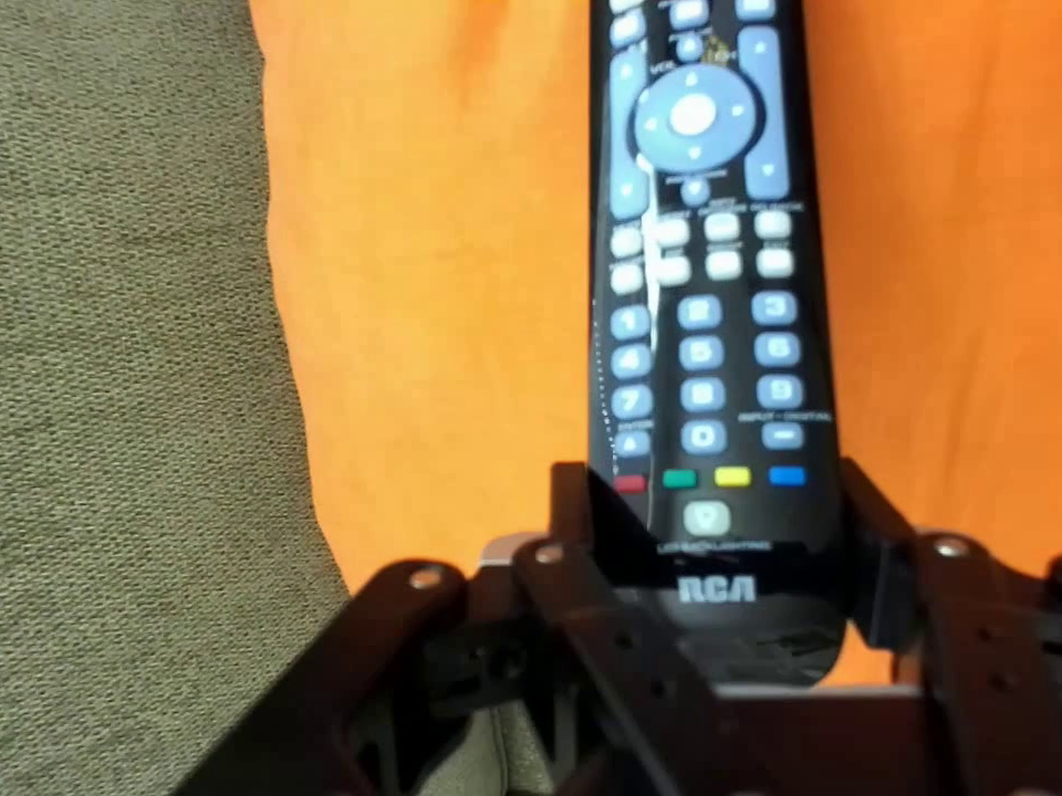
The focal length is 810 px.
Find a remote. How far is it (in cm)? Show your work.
Pixel: (712, 440)
Endpoints: (590, 348), (827, 337)
Apparent span = sqrt((827 - 590)^2 + (348 - 337)^2) = 237 px
Physical span ≈ 4.5 cm
Distance = focal length * physical span / apparent span = 810 * 4.5 / 237 = 15.4 cm
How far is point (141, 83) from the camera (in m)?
0.361
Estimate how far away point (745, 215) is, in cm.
15.5
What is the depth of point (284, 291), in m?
0.332
